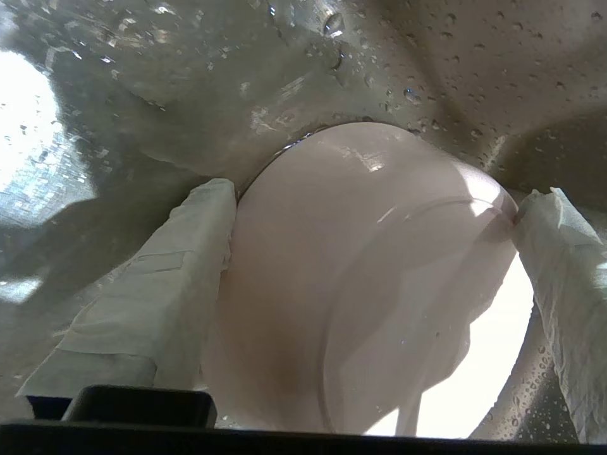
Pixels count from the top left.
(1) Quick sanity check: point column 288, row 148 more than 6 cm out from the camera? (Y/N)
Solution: Y.
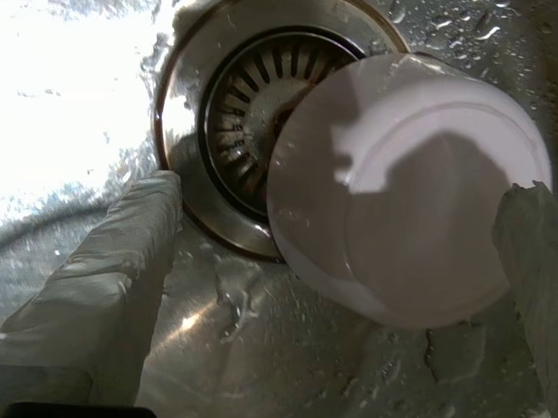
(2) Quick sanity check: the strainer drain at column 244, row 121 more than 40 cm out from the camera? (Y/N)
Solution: N.
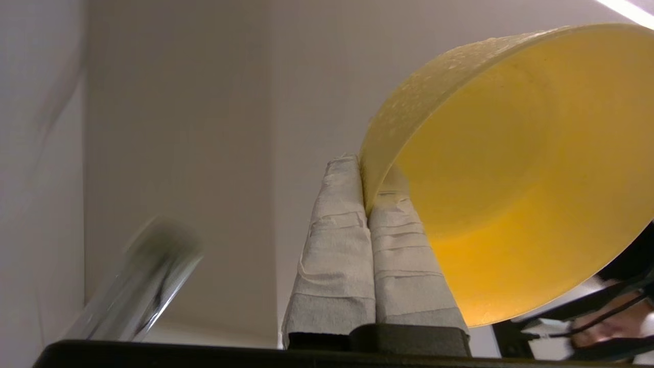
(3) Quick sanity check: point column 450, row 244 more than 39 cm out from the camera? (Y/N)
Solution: N.
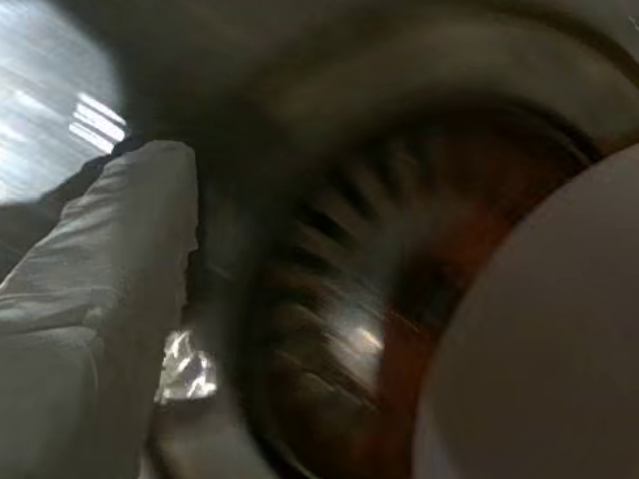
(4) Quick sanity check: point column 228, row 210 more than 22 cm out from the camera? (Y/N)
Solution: N.
